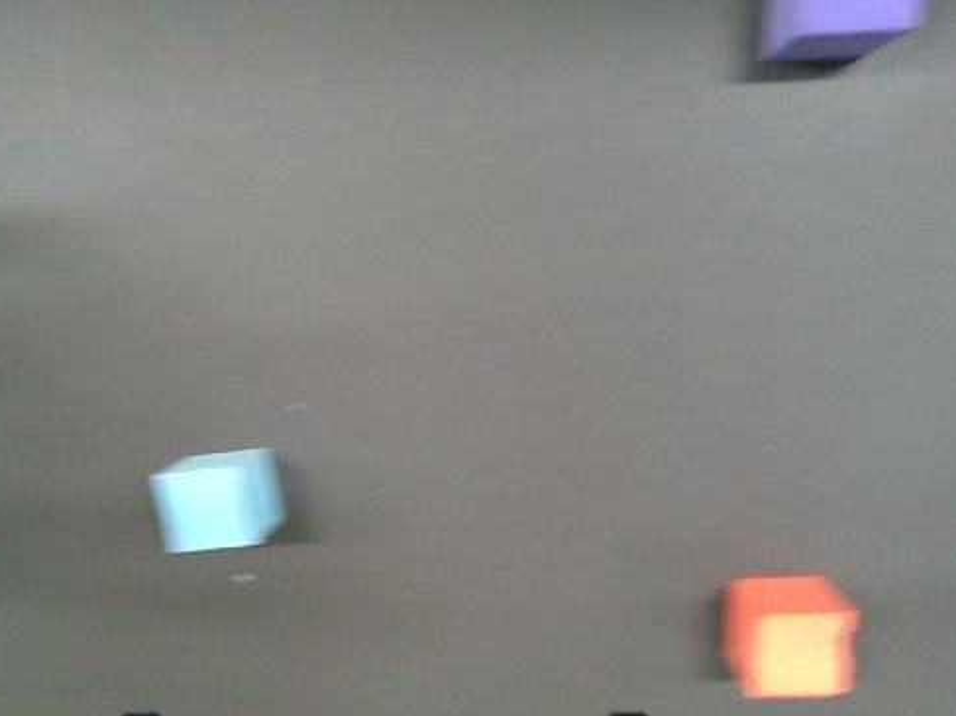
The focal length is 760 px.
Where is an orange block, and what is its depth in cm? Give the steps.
Location: (794, 636)
Endpoints: (791, 577), (791, 699)
Span in pixels = 699 - 577 = 122 px
Actual span ≈ 8.6 cm
Depth = focal length * actual span / span in pixels = 760 * 8.6 / 122 = 53.6 cm
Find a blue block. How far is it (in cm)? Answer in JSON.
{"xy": [218, 501], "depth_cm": 53.4}
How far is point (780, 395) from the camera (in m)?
0.526
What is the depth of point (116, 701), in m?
0.655
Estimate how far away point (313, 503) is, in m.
0.588
